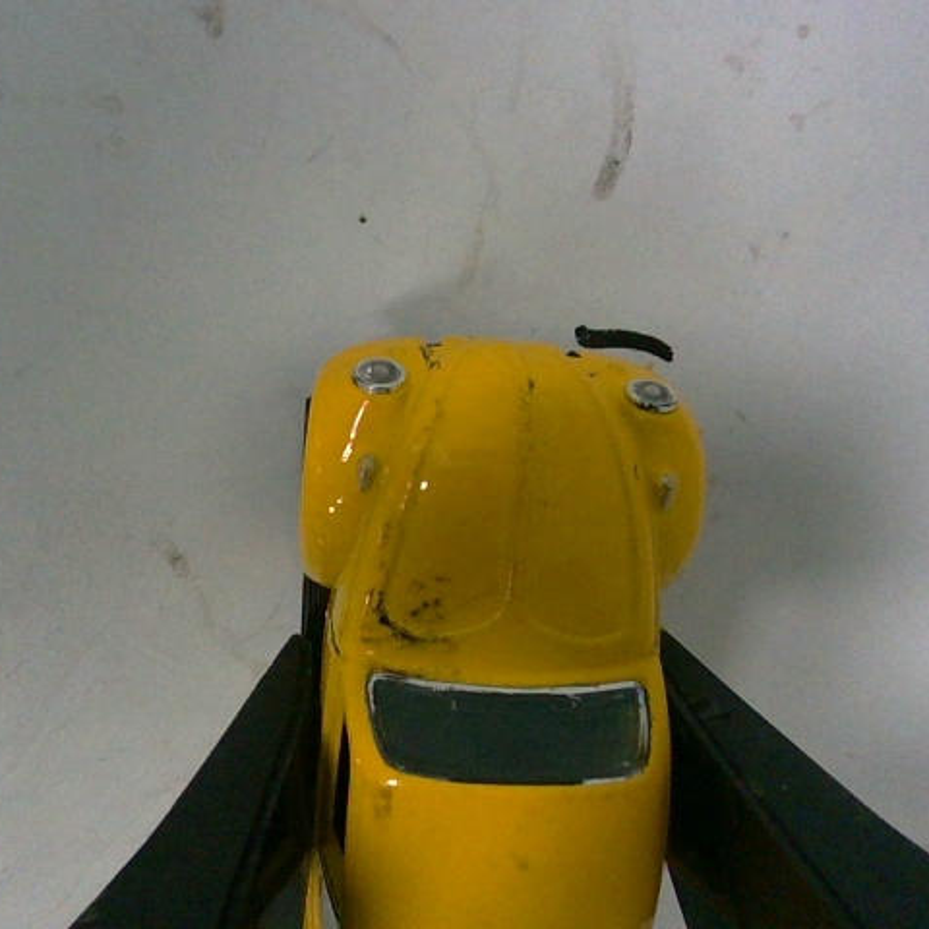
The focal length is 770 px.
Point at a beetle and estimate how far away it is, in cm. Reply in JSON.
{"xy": [504, 492], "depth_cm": 7.7}
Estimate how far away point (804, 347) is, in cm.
11.7
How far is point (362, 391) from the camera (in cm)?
8.1
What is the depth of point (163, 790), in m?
0.112
